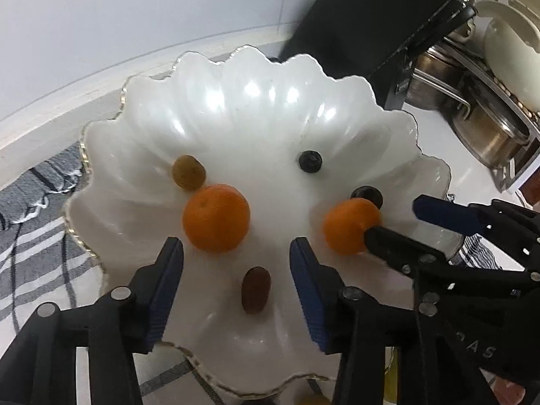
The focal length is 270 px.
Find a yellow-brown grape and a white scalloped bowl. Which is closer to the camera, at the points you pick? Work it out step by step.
Yellow-brown grape: at (189, 173), depth: about 20.2 cm
White scalloped bowl: at (265, 107), depth: about 25.9 cm
Comparison: 20.2 < 25.9
Answer: yellow-brown grape
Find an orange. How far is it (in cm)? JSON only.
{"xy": [215, 218], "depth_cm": 16.2}
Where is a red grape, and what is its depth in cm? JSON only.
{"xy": [255, 289], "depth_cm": 15.9}
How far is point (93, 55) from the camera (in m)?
0.21
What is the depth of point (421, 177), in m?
0.19
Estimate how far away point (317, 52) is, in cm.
27.7
